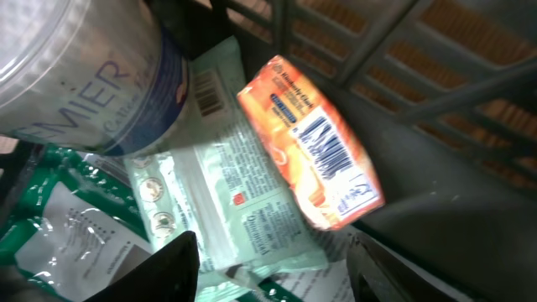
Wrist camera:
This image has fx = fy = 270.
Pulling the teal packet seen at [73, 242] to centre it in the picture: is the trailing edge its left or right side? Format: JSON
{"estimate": "left"}
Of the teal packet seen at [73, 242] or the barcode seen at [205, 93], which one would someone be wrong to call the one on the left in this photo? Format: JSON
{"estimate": "the barcode"}
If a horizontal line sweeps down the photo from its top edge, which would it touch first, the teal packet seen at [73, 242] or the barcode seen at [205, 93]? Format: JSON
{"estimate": "the barcode"}
